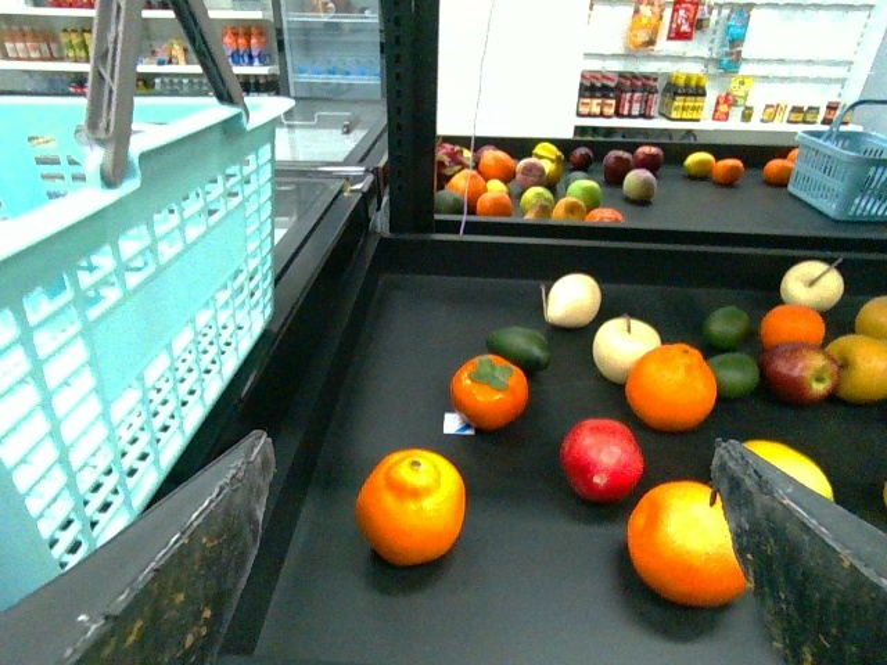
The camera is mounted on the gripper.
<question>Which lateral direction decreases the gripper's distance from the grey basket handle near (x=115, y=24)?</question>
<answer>Left</answer>
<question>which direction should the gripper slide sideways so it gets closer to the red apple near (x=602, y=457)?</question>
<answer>Right</answer>
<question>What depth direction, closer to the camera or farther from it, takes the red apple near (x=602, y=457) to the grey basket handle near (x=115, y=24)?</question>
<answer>Closer</answer>
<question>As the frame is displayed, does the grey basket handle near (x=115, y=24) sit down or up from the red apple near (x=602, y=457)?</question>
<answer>Up</answer>
